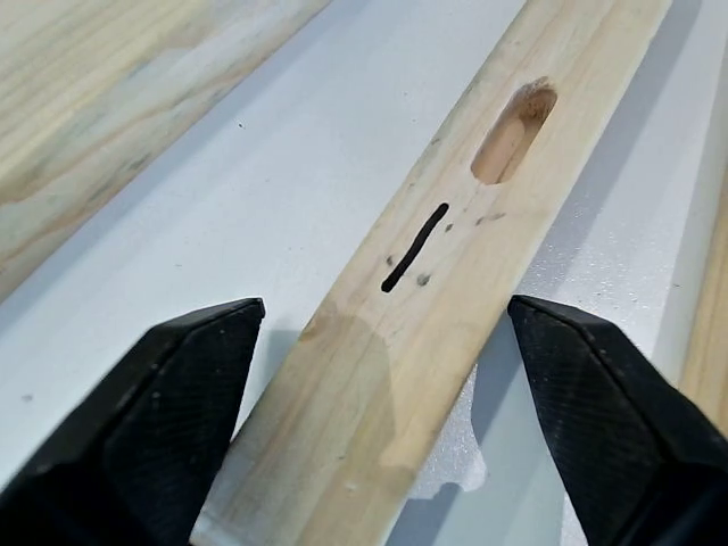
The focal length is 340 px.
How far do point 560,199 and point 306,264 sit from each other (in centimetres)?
8.2

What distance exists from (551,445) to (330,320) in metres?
0.06

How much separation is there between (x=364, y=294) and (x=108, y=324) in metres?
0.10

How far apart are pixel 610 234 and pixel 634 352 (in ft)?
0.23

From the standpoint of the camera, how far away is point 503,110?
0.10 meters

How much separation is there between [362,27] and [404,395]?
0.16m

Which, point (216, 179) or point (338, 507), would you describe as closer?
point (338, 507)

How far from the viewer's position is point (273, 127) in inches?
5.72

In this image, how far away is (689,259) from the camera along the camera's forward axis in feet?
0.37

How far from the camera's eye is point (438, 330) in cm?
8.2

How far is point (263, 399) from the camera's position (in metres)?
0.08

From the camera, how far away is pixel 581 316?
7.4cm

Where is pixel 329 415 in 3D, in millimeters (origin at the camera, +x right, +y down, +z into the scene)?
(-11, 29, 78)

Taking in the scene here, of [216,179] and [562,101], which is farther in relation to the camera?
[216,179]

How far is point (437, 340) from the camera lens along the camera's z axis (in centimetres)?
8.1

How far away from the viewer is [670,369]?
103 millimetres

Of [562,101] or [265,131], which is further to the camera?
[265,131]

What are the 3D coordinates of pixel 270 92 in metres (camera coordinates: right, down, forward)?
(-0.047, -0.086, 0.152)

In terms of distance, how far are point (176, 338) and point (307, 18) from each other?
0.541 feet

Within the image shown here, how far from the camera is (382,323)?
0.277 feet

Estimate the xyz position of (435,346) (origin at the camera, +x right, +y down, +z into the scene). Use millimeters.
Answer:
(13, 13, 81)
